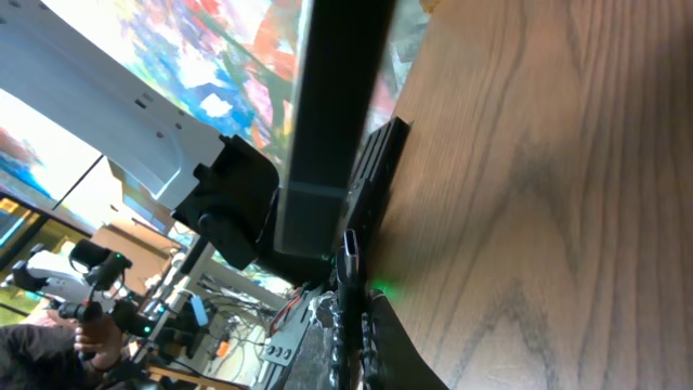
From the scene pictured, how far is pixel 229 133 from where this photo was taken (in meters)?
1.341

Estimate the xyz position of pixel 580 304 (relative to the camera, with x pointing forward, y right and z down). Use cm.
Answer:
(15.5, 10.5, 4.9)

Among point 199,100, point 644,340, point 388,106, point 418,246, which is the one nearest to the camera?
point 644,340

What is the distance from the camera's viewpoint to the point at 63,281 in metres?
0.984

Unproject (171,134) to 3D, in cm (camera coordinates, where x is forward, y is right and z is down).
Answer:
(27.1, -13.3, -4.5)

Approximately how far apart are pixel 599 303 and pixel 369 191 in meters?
0.246

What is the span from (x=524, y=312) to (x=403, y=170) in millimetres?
223

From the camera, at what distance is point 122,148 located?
25.7cm

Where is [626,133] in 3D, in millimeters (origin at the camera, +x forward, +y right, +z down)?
(182, 148, -31)

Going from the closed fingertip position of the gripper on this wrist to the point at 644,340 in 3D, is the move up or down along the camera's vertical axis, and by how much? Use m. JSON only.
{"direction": "down", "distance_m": 0.020}

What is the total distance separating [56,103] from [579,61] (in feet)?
1.181

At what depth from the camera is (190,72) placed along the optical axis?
1116 mm

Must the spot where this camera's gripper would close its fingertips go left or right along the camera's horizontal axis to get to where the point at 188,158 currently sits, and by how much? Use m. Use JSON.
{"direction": "left", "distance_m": 0.121}

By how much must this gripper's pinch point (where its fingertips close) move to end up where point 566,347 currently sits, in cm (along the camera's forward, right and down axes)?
(5.5, 9.6, 3.1)

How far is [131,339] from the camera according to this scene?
1.161 meters

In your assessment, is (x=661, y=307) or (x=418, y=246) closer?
(x=661, y=307)

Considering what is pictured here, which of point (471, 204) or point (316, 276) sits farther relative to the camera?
point (316, 276)

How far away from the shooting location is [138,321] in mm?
1171

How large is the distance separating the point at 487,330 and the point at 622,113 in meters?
0.140

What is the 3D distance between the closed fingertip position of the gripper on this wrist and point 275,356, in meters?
0.254

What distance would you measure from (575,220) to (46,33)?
1.141ft

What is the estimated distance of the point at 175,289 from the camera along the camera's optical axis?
4.302 ft

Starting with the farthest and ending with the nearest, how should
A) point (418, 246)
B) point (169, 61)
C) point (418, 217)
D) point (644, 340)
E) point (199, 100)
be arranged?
point (199, 100)
point (169, 61)
point (418, 217)
point (418, 246)
point (644, 340)

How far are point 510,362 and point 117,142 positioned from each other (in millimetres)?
286

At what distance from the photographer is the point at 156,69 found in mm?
1169

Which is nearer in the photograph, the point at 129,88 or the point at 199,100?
the point at 129,88

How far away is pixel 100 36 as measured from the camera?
1.137 metres
